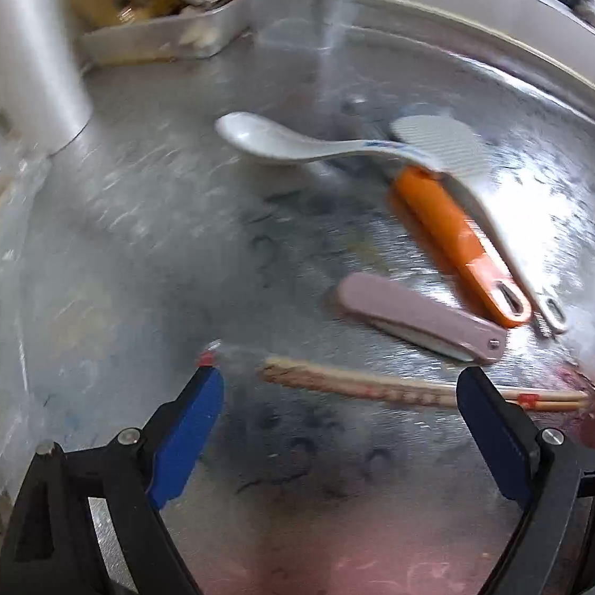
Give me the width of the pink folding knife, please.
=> 25 mm
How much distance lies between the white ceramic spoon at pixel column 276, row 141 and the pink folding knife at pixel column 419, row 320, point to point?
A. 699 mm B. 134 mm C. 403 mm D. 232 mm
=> B. 134 mm
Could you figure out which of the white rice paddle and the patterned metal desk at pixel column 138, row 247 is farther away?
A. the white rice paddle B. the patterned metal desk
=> A. the white rice paddle
